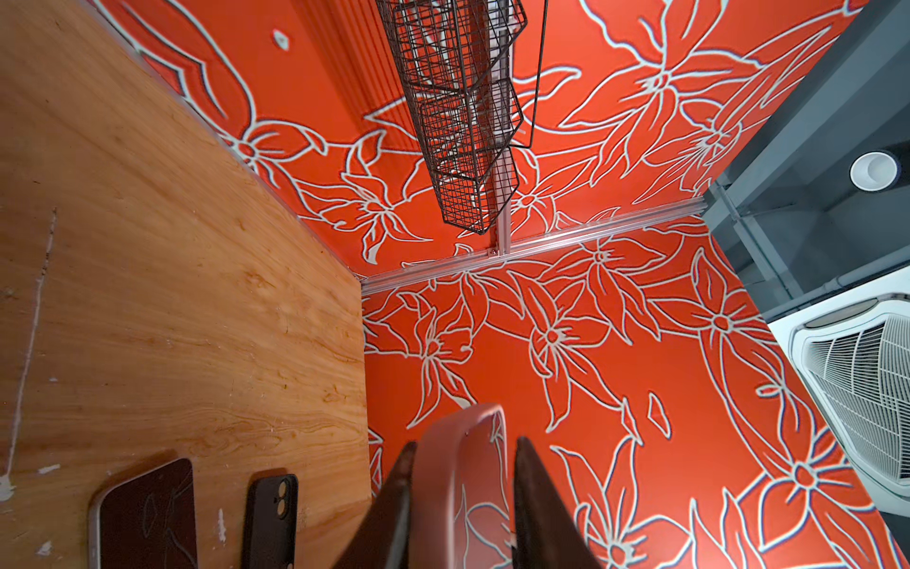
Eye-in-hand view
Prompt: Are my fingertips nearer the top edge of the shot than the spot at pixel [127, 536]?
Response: Yes.

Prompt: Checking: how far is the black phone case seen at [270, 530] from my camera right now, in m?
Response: Around 0.363 metres.

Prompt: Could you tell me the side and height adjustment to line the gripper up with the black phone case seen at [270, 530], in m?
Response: Adjust 0.217 metres left and 0.319 metres down.

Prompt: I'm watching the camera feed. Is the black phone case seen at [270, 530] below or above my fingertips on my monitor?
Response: In the image, the black phone case seen at [270, 530] is below the fingertips.

